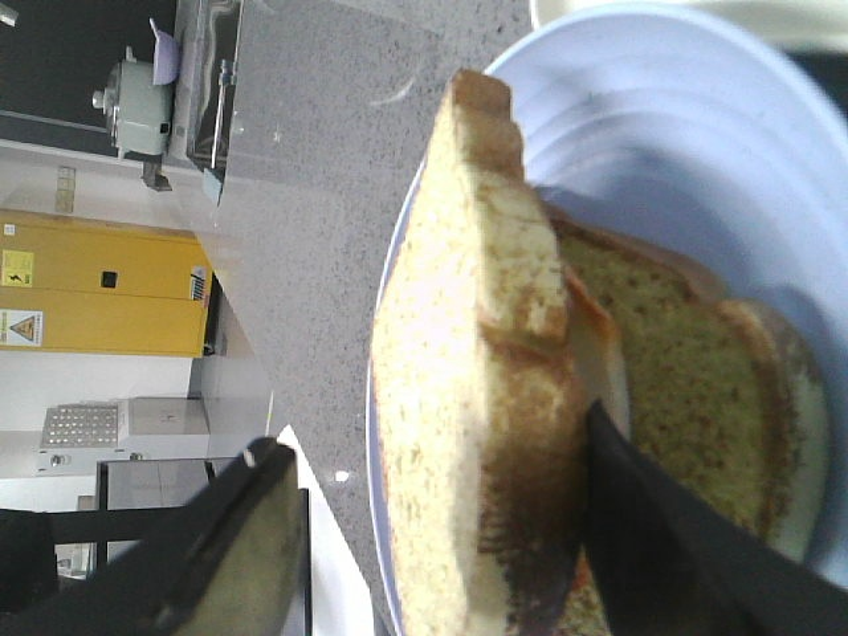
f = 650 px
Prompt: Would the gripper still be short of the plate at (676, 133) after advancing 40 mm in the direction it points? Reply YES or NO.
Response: YES

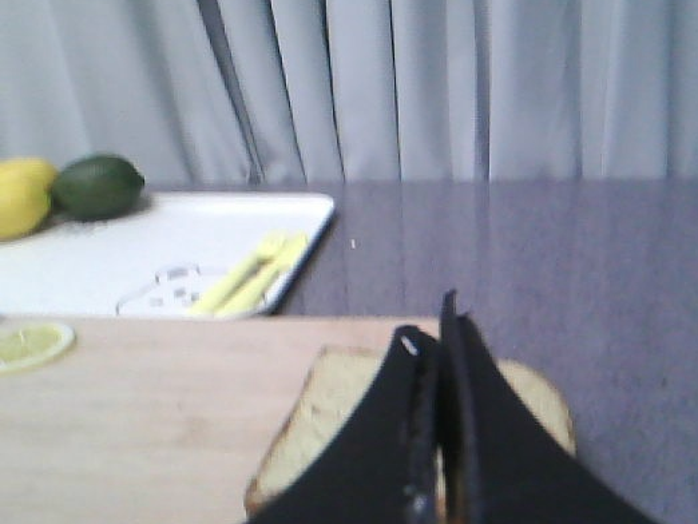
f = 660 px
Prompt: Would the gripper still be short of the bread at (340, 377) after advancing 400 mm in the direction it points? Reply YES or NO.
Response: NO

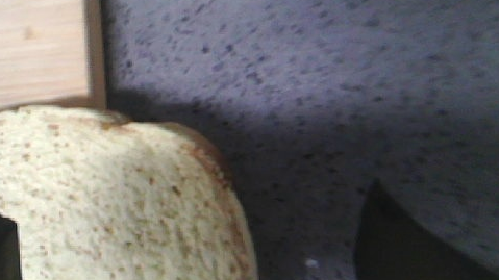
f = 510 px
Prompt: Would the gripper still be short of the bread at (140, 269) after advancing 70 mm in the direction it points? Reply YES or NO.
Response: NO

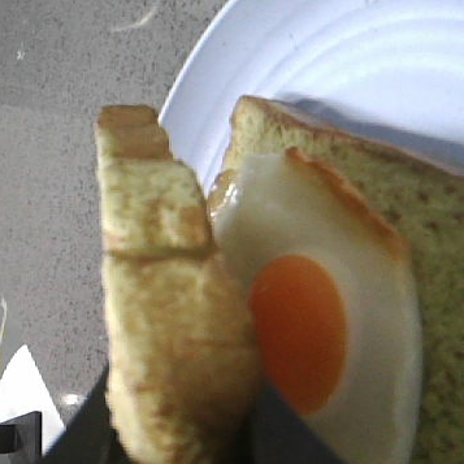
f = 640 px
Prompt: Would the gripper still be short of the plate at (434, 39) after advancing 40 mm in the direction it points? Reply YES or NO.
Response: YES

